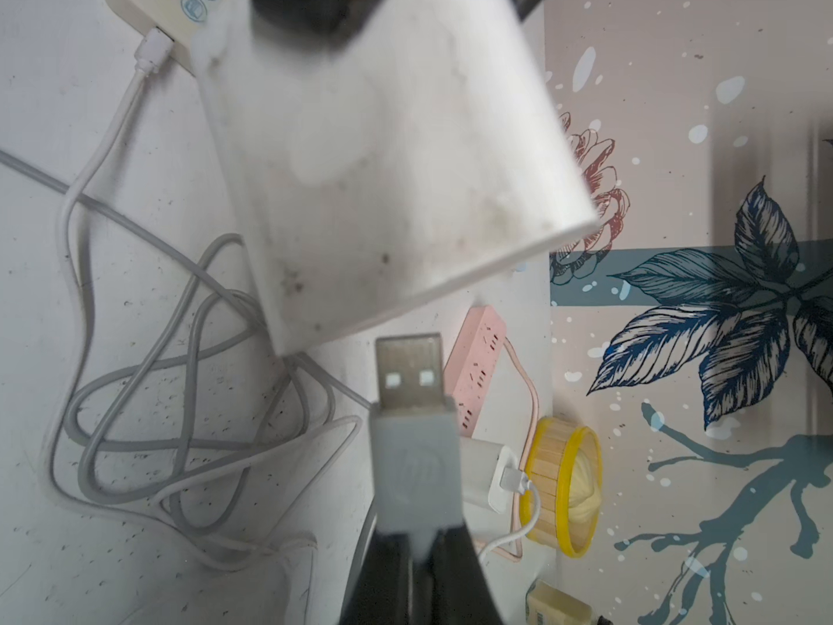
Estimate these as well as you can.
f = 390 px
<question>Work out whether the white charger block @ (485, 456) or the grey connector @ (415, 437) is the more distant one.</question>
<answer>the white charger block</answer>
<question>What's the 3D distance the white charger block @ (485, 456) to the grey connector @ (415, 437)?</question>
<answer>11.4in</answer>
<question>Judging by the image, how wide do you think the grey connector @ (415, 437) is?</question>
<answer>0.6in</answer>
